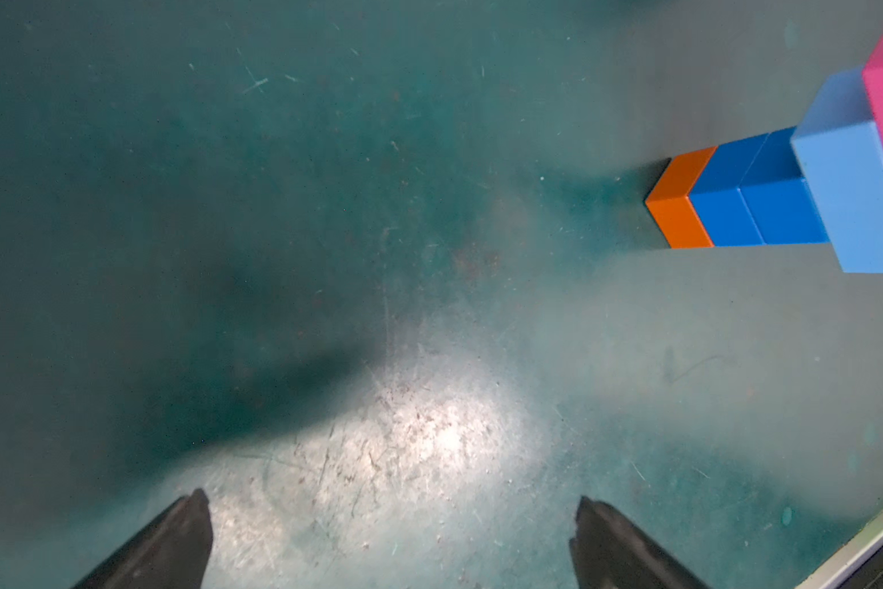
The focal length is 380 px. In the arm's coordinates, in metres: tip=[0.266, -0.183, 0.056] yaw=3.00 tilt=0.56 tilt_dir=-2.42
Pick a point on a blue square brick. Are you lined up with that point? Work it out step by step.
Blue square brick: pixel (774, 184)
Spot straight below the gripper: (346, 453)
Offset right in the image ~ 0.142 m
Offset up in the image ~ 0.088 m
Image right, in the arm's axes = (cos(yaw), sin(yaw)) = (cos(3.00), sin(3.00)) = (-0.990, 0.141)
Image up, in the arm's axes = (-sin(yaw), cos(yaw)) = (-0.141, -0.990)
Move = offset right * image right + offset up * image up = 0.142 * (-0.990, 0.141) + 0.088 * (-0.141, -0.990) = (-0.153, -0.067) m
New position = tip + move = (0.266, -0.183) + (-0.153, -0.067) = (0.113, -0.250) m
Length of the move = sqrt((-0.153)**2 + (-0.067)**2) = 0.167 m
Lined up (within 0.02 m)? 0.167 >= 0.02, so no
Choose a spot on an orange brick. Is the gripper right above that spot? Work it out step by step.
Orange brick: pixel (671, 209)
Spot straight below the gripper: (346, 453)
Offset right in the image ~ 0.149 m
Offset up in the image ~ 0.088 m
Image right, in the arm's axes = (cos(yaw), sin(yaw)) = (cos(3.00), sin(3.00)) = (-0.990, 0.141)
Image up, in the arm's axes = (-sin(yaw), cos(yaw)) = (-0.141, -0.990)
Move = offset right * image right + offset up * image up = 0.149 * (-0.990, 0.141) + 0.088 * (-0.141, -0.990) = (-0.160, -0.066) m
New position = tip + move = (0.266, -0.183) + (-0.160, -0.066) = (0.106, -0.249) m
Length of the move = sqrt((-0.160)**2 + (-0.066)**2) = 0.173 m
Lined up (within 0.02 m)? 0.173 >= 0.02, so no
